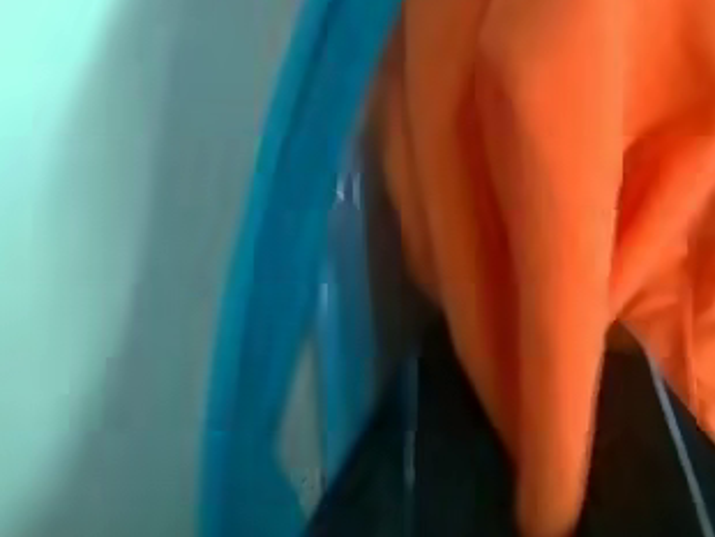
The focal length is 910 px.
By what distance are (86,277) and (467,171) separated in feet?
0.136

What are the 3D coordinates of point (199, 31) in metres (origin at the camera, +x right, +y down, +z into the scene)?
(-0.017, -0.026, 0.102)

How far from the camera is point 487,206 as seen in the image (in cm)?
7.2

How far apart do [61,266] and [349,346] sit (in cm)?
2.9

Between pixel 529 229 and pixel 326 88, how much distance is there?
0.033 metres

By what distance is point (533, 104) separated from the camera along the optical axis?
0.070 m

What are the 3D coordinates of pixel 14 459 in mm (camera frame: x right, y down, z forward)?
(-31, 17, 87)

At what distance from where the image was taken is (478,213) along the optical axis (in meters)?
0.072

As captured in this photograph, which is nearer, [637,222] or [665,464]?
[665,464]

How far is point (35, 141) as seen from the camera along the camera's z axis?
3.74 inches

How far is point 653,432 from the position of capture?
2.50 inches

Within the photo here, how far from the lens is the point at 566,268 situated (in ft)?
0.213

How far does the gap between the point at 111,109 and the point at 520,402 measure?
55 mm

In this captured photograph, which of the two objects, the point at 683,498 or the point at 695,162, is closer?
the point at 683,498

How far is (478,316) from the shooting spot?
7.0cm

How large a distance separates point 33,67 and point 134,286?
0.025 meters

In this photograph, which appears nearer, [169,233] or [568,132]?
[568,132]

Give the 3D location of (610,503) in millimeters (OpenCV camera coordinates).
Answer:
(17, 16, 60)

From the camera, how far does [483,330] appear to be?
0.070 meters

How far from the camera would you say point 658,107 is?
8.4 cm
